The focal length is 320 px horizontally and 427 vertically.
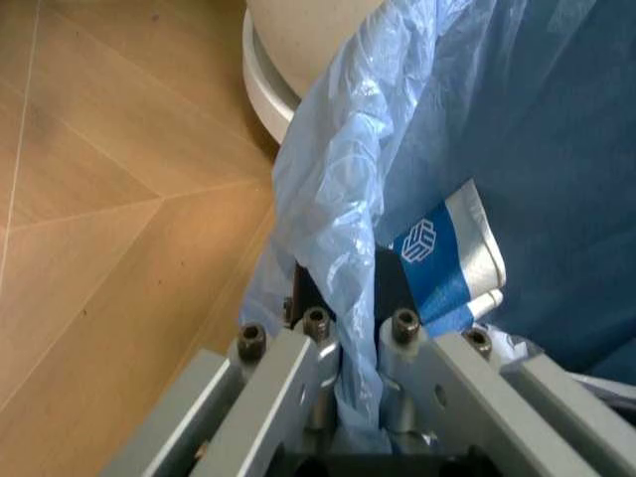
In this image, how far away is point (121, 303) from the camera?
15.70 inches

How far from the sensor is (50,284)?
0.393 m

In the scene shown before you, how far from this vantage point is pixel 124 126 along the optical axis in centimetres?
50.5

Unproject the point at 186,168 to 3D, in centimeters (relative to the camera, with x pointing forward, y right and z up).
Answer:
(49.4, -19.9, 8.2)

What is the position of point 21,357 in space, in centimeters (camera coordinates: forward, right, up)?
(35.8, -33.1, -9.9)

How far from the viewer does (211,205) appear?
476 mm

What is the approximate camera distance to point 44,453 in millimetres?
327

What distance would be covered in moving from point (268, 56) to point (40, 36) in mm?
444

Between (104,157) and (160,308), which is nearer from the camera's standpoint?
(160,308)

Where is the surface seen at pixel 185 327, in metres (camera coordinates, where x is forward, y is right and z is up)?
(0.402, -0.163, -0.083)

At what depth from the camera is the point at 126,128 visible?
1.656ft

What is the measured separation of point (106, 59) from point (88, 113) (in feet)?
0.331

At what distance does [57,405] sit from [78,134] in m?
0.303

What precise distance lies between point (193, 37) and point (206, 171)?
25.0 centimetres

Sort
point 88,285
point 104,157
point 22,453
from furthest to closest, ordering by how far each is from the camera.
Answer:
1. point 104,157
2. point 88,285
3. point 22,453

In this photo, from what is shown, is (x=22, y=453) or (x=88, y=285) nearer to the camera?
(x=22, y=453)

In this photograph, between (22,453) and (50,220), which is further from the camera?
(50,220)

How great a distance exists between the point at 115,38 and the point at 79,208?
11.11 inches

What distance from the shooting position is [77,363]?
14.36 inches

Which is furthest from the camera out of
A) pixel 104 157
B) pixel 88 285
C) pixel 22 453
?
pixel 104 157

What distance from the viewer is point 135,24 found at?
0.602 metres

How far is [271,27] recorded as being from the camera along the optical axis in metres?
0.374

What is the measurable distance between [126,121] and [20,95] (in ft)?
0.531
